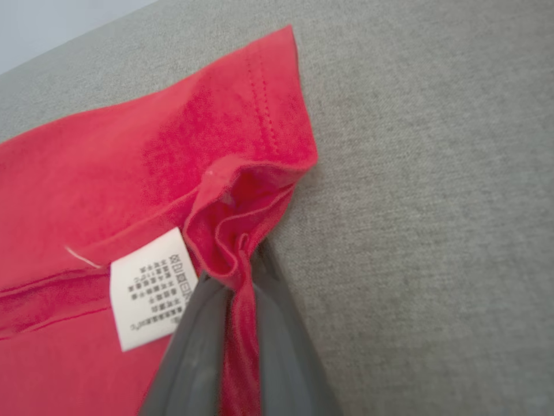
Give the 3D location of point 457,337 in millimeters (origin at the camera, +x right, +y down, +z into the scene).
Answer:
(49, 35, 77)

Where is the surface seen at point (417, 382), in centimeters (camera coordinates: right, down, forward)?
(3.7, 4.6, 7.4)

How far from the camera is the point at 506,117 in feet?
0.348

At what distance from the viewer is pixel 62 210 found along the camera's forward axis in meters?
0.117

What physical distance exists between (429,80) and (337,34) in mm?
56

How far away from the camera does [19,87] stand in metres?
0.243

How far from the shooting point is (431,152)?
0.105 metres

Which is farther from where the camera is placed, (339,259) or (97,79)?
(97,79)

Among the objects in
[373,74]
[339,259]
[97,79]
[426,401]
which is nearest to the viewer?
[426,401]

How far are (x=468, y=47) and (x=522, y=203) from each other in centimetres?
7.6

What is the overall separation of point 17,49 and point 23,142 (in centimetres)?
52.2

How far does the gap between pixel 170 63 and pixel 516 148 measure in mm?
182

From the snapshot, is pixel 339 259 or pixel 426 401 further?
pixel 339 259

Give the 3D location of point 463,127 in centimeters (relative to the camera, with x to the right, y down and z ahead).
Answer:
(6.6, -2.8, 10.7)

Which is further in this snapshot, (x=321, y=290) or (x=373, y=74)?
(x=373, y=74)

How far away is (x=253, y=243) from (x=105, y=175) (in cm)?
7.6

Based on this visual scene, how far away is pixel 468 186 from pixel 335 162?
43 millimetres

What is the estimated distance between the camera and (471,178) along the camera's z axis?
0.319 ft

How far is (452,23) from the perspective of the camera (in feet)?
0.451

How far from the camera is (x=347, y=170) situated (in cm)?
10.8

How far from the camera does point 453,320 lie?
7.9 centimetres

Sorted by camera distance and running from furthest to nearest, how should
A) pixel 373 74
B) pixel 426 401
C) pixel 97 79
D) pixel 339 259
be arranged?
1. pixel 97 79
2. pixel 373 74
3. pixel 339 259
4. pixel 426 401

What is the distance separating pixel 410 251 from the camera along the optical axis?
9.0 centimetres
